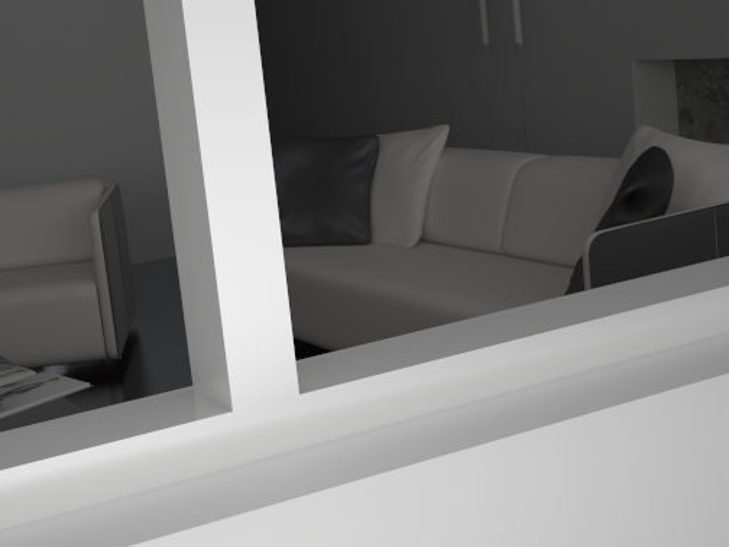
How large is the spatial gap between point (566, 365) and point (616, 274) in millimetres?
1997

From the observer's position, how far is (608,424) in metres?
2.03

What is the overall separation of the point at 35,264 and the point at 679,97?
348cm

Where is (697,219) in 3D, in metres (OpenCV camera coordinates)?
(0.92, -0.15, 3.65)

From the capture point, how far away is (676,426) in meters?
2.11

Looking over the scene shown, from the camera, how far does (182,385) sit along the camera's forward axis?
4.77m

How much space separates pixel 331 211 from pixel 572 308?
11.7 feet

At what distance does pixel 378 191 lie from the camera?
5.21 metres

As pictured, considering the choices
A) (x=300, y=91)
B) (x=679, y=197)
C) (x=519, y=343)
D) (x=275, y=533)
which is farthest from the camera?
(x=300, y=91)

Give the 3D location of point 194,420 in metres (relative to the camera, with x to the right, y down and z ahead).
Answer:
(-0.18, 0.15, 1.33)

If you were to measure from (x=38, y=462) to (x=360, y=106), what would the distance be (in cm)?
803

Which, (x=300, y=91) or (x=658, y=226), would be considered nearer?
(x=658, y=226)

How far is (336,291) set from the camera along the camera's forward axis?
4646 mm

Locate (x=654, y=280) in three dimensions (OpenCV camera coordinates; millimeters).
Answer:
(383, 8, 1750)

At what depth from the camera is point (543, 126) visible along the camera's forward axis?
24.3 ft

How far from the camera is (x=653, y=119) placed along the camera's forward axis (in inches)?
268

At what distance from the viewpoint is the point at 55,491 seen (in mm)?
1264

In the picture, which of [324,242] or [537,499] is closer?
[537,499]

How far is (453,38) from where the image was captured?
26.2 feet

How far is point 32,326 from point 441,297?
5.73ft

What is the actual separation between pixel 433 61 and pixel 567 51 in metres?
1.34

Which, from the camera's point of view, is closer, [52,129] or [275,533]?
[275,533]

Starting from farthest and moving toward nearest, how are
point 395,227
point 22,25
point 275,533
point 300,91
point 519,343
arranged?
point 300,91
point 22,25
point 395,227
point 275,533
point 519,343
